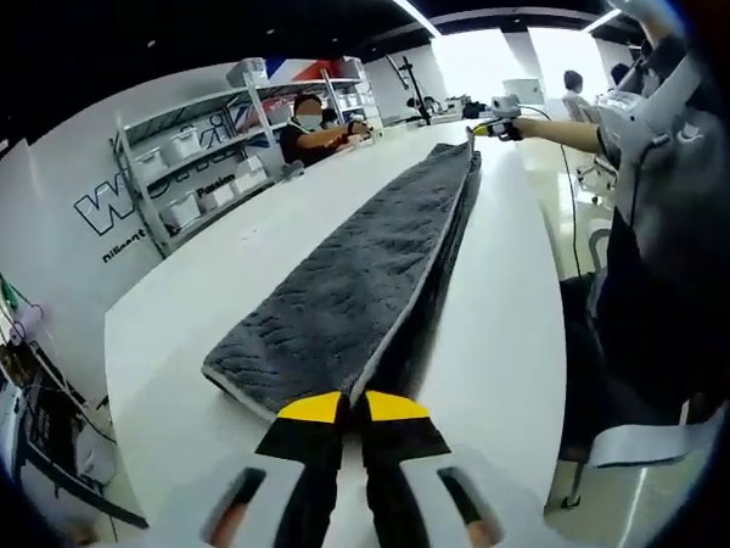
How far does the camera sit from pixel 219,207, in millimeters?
1956 mm, roughly.
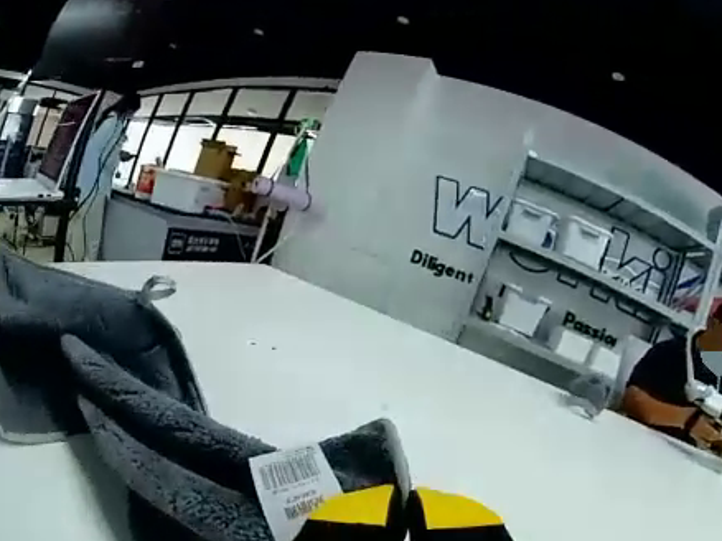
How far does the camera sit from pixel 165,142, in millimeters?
4575 mm, roughly.
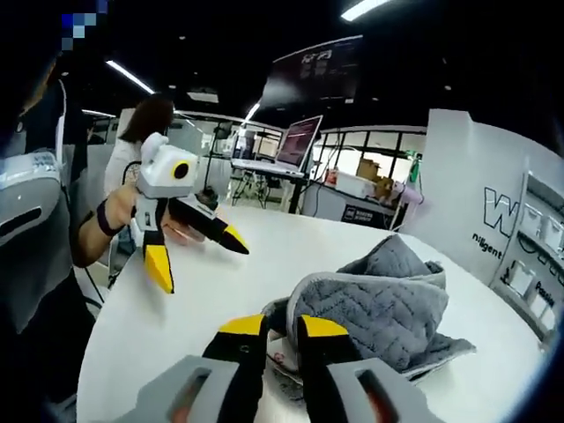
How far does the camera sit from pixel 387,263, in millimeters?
175 mm, roughly.
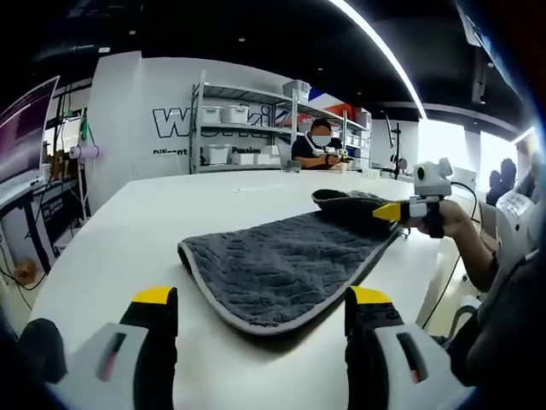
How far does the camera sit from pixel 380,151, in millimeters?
5181 mm, roughly.
